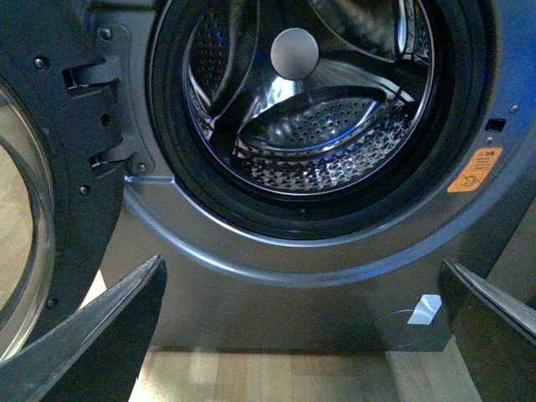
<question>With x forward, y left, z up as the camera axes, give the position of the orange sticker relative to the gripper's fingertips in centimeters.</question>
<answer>[29.5, -24.9, 7.5]</answer>
